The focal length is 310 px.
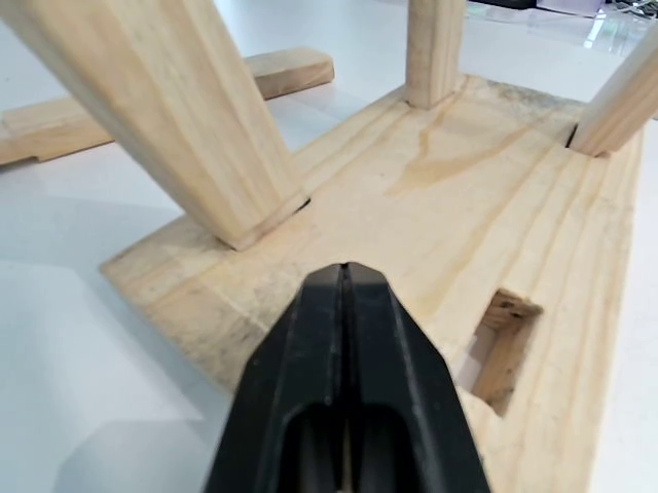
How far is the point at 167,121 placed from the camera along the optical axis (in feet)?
0.265

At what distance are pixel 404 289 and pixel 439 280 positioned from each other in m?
0.013

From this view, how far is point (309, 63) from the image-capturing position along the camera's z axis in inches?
10.14

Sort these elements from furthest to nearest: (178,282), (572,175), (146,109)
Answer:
1. (572,175)
2. (178,282)
3. (146,109)

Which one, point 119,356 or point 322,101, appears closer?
point 119,356

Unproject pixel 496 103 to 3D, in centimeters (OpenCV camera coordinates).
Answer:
(9.7, -9.5, 18.7)

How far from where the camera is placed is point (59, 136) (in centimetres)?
18.5

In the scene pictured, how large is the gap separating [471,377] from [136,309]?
111mm

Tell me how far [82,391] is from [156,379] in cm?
2.4

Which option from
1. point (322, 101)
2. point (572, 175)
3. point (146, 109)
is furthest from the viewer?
point (322, 101)

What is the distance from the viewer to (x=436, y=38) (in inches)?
6.13

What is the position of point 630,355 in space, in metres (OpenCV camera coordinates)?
(0.113, 0.035, 0.117)

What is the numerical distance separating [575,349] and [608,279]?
0.035m

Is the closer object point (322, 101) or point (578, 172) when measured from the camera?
point (578, 172)

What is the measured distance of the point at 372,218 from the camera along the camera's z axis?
4.86 inches

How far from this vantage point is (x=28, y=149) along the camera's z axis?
7.08 inches

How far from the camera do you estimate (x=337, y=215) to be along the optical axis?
124 mm

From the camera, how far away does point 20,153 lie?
178mm

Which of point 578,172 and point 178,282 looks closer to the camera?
point 178,282

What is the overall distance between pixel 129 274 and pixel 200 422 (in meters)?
0.054

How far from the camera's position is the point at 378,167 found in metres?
0.146

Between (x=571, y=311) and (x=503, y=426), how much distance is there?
0.047 meters

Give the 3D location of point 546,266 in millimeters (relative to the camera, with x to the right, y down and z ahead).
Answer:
(76, 2, 111)
